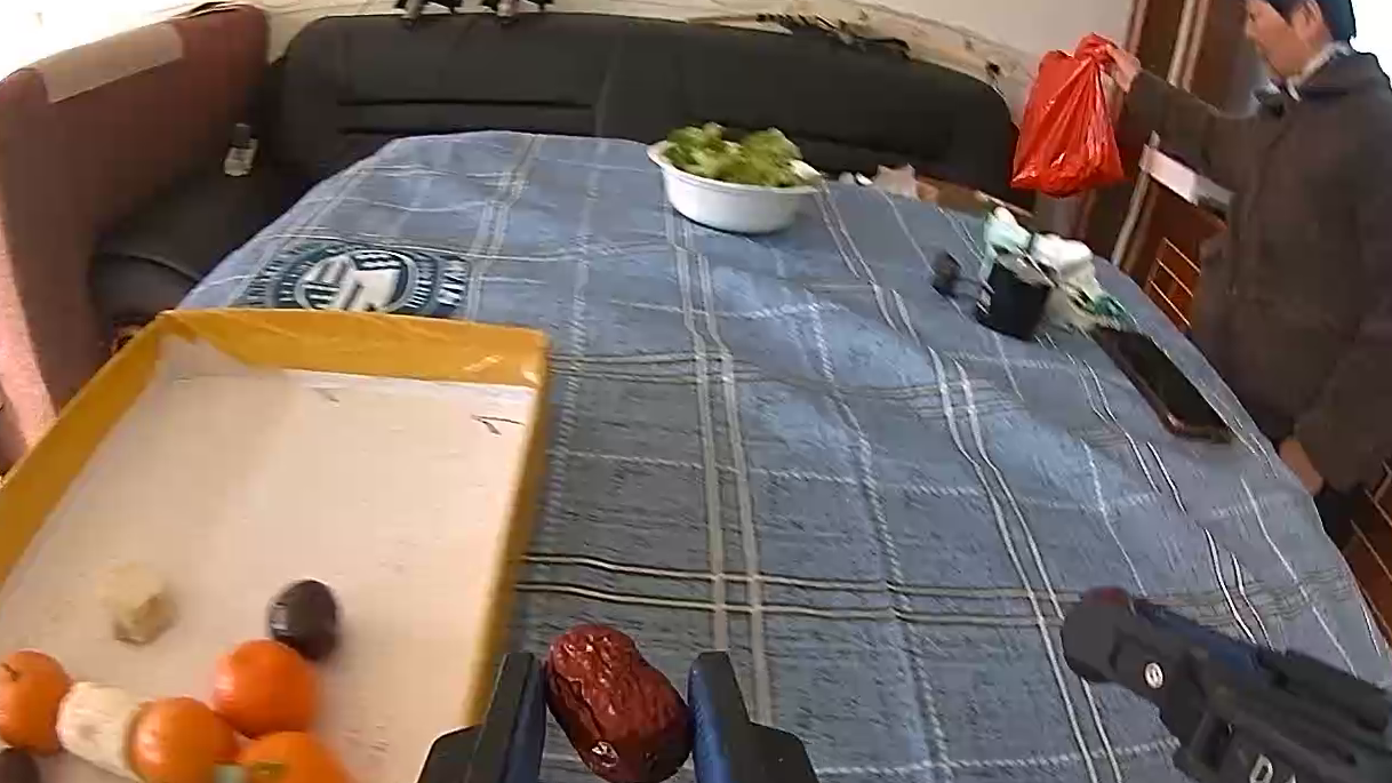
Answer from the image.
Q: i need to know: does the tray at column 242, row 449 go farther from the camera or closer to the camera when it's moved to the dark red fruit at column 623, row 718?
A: Closer.
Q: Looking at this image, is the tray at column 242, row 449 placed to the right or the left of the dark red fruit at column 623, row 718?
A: Left.
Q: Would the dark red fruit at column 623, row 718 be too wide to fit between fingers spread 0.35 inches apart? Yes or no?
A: Yes.
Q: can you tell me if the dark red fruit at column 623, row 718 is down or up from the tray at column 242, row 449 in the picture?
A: Down.
